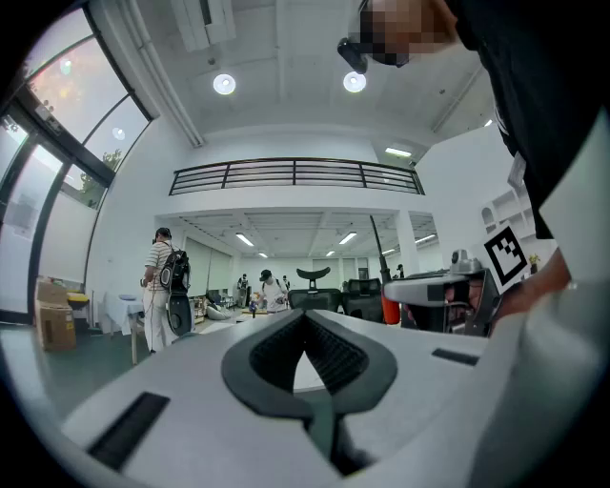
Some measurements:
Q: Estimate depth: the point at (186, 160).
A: 3.05 m.
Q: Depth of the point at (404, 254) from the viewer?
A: 2.59 m.
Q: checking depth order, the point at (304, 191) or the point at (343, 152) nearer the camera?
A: The point at (304, 191).
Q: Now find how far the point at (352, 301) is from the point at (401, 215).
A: 2.27 m.
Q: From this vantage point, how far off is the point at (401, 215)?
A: 2.66 m.
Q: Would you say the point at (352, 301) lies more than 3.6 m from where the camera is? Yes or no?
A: No.
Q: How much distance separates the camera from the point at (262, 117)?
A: 2.98 m.
